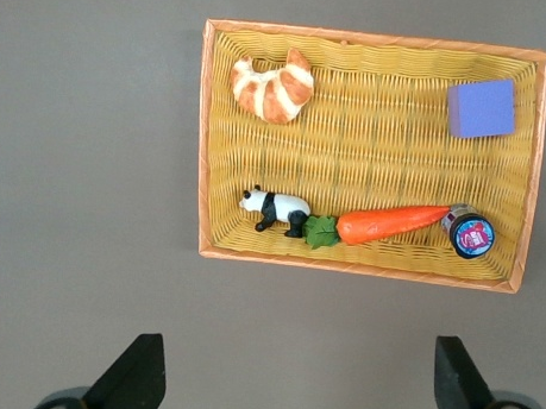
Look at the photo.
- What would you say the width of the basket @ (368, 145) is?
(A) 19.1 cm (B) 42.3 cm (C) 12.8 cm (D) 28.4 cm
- (D)
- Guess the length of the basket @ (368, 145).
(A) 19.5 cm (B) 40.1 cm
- (B)
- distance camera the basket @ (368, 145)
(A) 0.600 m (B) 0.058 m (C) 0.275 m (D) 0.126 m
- (A)
